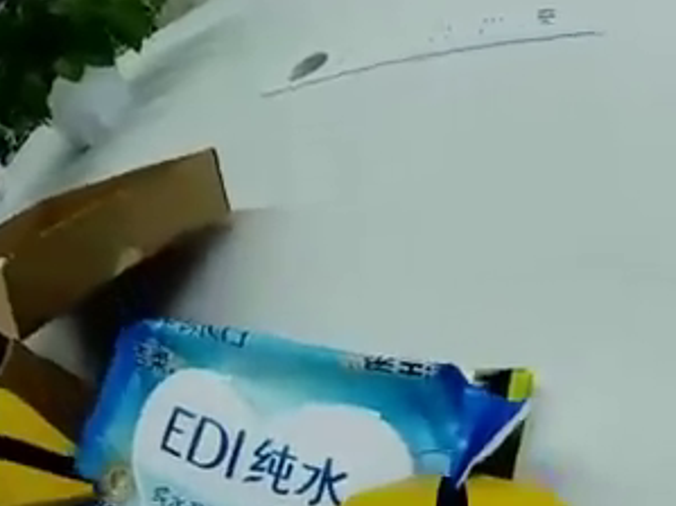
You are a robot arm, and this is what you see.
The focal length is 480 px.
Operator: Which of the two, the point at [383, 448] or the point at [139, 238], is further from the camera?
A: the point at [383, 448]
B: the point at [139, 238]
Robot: B
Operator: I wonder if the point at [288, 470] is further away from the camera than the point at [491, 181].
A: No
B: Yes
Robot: A
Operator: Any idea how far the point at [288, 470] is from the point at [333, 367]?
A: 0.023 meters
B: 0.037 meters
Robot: B
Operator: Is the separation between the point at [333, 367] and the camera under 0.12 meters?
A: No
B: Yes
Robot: A
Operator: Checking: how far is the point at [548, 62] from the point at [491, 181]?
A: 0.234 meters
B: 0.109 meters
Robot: B
